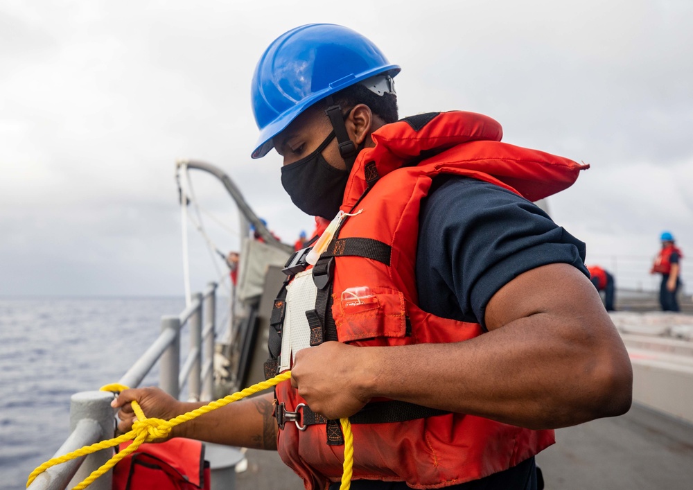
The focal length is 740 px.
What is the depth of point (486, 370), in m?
0.82
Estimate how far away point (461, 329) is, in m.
0.95
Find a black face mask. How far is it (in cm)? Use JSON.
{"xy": [315, 183], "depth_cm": 117.8}
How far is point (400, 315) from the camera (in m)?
0.94
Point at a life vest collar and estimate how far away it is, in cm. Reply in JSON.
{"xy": [459, 152], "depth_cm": 101.1}
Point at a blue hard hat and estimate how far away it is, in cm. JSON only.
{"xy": [308, 73], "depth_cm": 119.6}
